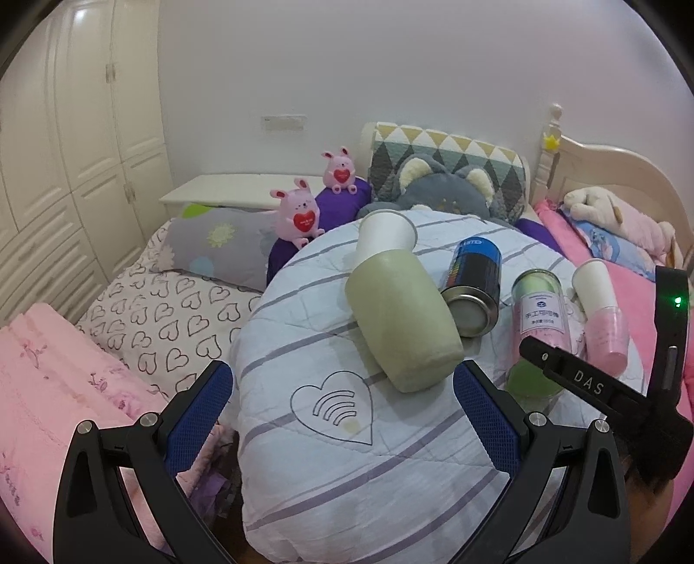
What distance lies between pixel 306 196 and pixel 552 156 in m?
1.14

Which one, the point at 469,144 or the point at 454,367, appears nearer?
the point at 454,367

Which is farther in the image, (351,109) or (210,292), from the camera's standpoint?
(351,109)

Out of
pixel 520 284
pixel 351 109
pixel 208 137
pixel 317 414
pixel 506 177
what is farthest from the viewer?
pixel 208 137

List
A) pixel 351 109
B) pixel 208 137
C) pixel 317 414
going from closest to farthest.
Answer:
pixel 317 414, pixel 351 109, pixel 208 137

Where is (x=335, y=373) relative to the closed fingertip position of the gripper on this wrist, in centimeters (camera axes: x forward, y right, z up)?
(8.5, -0.5, -3.8)

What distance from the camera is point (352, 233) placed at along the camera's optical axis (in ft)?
1.28

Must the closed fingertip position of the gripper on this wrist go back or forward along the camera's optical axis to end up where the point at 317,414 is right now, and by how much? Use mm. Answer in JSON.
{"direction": "forward", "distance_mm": 56}

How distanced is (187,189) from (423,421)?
61.85 inches

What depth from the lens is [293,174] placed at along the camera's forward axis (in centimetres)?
134.4

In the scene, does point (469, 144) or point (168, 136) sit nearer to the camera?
point (469, 144)

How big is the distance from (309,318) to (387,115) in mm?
1128

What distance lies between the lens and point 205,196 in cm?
114.6

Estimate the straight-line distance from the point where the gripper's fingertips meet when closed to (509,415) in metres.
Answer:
0.09

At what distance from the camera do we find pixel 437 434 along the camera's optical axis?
0.566 ft

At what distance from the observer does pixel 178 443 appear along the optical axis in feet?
0.20

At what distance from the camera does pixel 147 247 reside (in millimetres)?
1112

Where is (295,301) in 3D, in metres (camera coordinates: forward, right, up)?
(0.278, -0.048, -0.017)

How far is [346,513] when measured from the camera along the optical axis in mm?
128

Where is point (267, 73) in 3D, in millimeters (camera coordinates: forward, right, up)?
(991, -370, 1067)

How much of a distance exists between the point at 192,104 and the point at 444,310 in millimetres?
1772

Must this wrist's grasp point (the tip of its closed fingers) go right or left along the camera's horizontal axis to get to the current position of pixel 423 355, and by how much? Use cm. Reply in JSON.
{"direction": "right", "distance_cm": 5.7}

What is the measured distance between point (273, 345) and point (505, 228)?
0.46 meters

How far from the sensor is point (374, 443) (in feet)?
0.55

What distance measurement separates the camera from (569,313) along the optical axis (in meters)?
0.27

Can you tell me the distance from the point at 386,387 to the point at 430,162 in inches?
35.58

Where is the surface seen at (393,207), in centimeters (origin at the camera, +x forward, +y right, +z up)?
(88.6, 18.0, 27.1)
